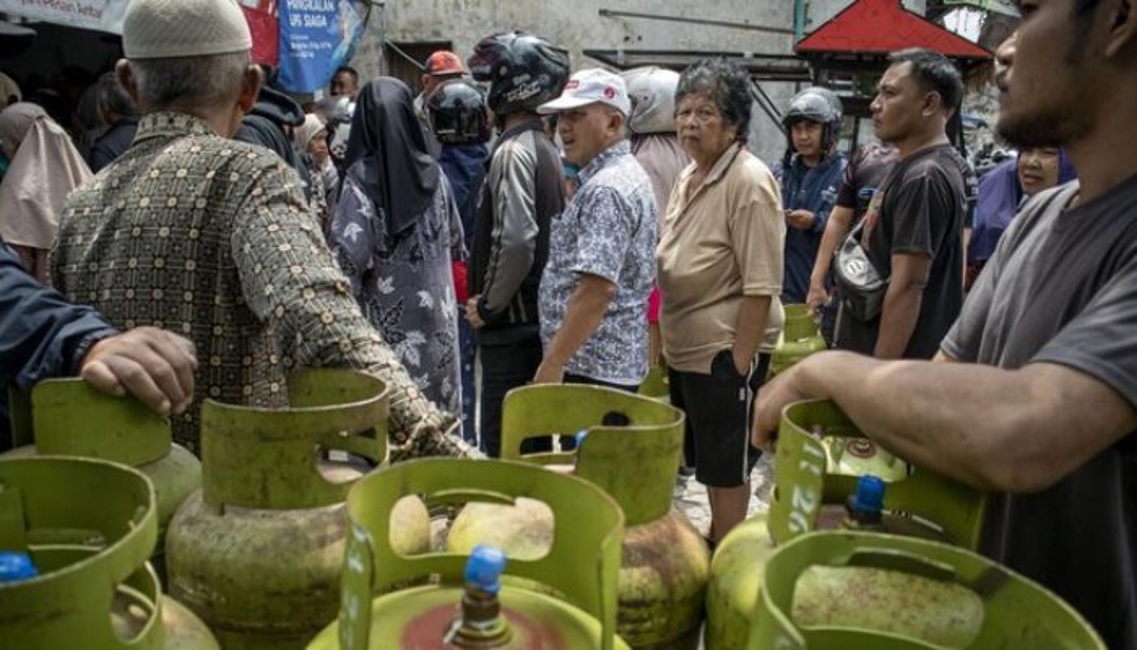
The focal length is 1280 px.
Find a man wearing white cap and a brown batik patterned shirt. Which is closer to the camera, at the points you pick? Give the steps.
Man wearing white cap: pixel (596, 244), depth ≈ 341.6 cm
Brown batik patterned shirt: pixel (226, 275), depth ≈ 243.1 cm
Comparison: 243.1 < 341.6
Closer to the camera: brown batik patterned shirt
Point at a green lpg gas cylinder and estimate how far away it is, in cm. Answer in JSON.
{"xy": [796, 338], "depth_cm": 444.0}
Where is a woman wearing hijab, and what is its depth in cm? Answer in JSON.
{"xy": [402, 238], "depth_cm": 384.3}
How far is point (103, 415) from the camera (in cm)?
207.2
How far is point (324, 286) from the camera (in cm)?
227.2
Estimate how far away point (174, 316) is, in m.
2.440
